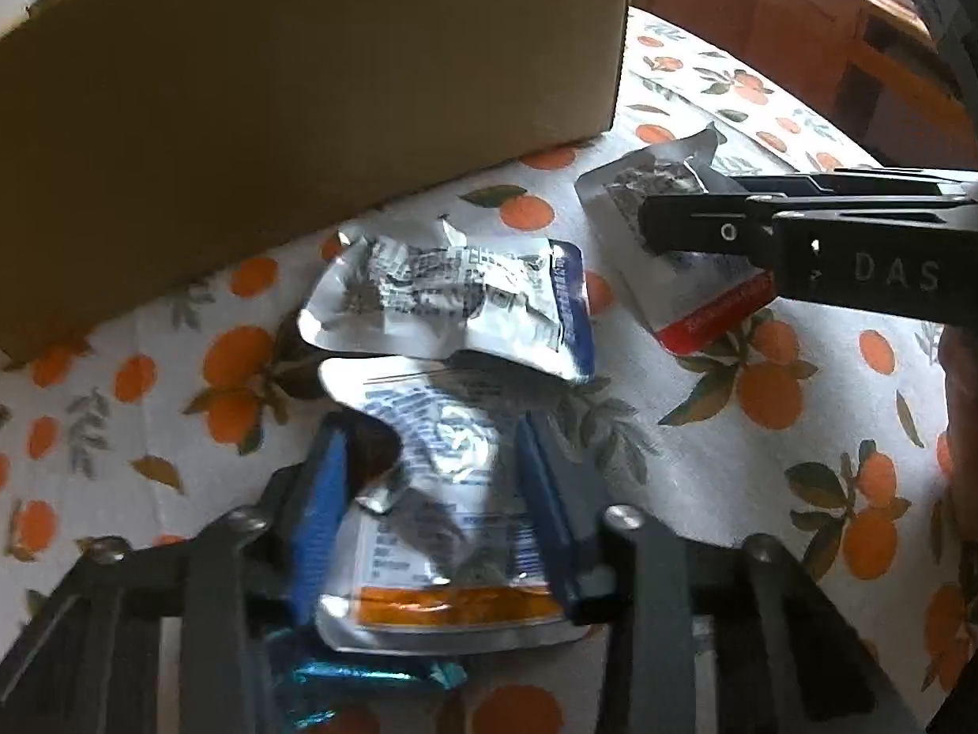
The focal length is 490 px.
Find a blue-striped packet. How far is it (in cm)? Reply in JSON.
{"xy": [452, 300], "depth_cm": 13.7}
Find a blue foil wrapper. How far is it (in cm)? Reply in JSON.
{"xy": [357, 687], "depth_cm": 9.0}
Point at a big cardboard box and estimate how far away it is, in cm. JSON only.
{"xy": [254, 111], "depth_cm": 13.8}
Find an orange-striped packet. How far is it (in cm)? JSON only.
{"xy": [444, 616], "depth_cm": 8.9}
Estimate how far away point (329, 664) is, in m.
0.087
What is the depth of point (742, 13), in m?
0.970
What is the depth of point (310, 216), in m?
0.181
